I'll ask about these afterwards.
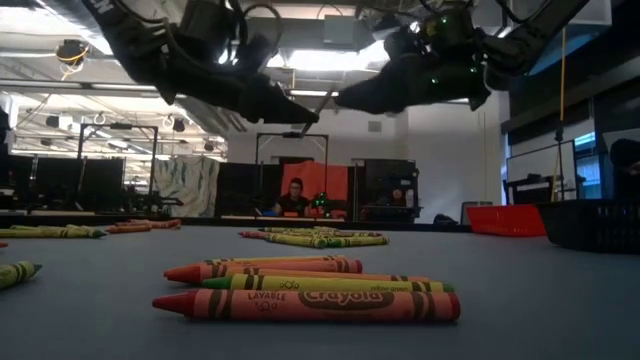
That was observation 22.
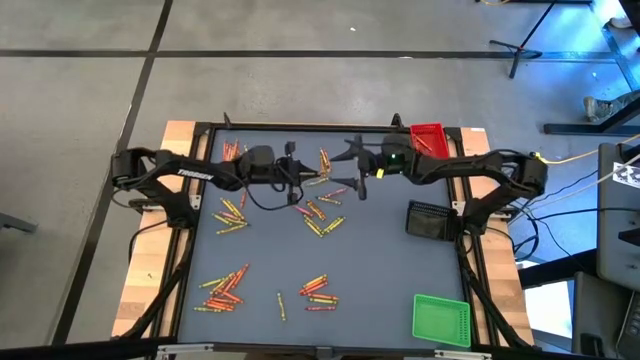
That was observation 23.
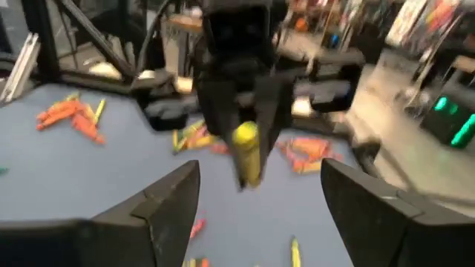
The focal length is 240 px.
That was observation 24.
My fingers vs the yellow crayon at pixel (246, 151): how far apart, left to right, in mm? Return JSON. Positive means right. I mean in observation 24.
{"right_mm": -5}
